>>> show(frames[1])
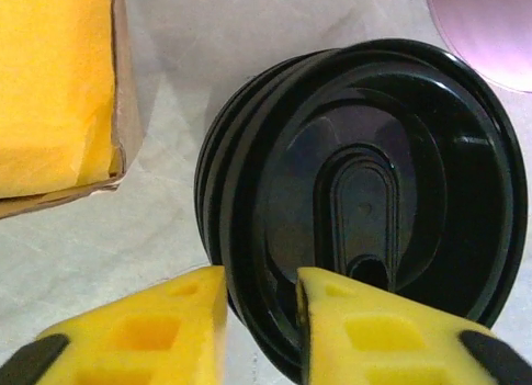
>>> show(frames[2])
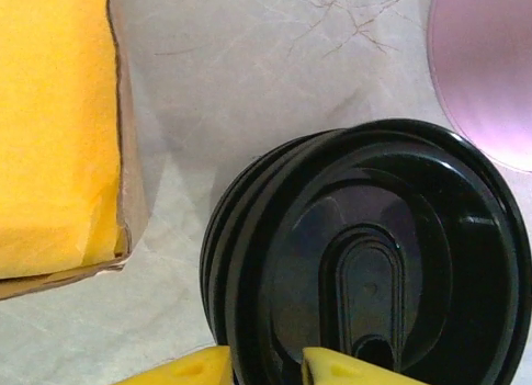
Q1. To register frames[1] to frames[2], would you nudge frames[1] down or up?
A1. Down

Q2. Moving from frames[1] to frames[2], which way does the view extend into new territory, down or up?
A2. Up

